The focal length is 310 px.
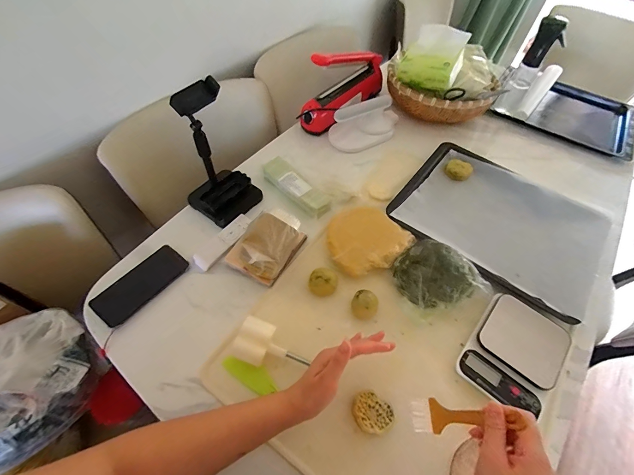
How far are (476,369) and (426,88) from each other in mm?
659

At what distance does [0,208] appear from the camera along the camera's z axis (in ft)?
1.889

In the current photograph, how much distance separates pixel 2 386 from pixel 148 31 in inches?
25.69

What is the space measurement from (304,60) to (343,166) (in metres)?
0.362

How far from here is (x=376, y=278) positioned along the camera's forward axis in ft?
1.896

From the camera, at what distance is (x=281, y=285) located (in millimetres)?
571

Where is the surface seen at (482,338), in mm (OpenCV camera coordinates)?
(269, 163, 502)

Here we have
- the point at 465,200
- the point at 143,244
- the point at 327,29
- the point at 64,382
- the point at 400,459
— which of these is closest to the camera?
the point at 400,459

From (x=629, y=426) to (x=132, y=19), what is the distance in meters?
1.896

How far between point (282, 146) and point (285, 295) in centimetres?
40.2

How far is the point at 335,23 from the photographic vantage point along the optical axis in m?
1.126

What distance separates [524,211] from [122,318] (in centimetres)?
83.8

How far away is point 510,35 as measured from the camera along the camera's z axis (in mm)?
1525

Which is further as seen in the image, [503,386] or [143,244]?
[143,244]

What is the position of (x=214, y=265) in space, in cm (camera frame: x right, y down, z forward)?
(-19.3, 5.4, 58.6)

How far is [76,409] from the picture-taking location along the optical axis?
0.519m

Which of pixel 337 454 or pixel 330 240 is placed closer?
pixel 337 454

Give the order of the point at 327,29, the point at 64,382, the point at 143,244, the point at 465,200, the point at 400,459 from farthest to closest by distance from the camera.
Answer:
the point at 327,29 → the point at 465,200 → the point at 143,244 → the point at 64,382 → the point at 400,459

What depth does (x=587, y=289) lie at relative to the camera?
0.564 meters

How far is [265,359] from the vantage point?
0.496 meters

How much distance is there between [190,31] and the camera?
2.294ft

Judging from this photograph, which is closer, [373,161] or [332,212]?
[332,212]

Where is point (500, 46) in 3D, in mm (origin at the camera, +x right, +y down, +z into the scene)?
(929, -967, 1569)
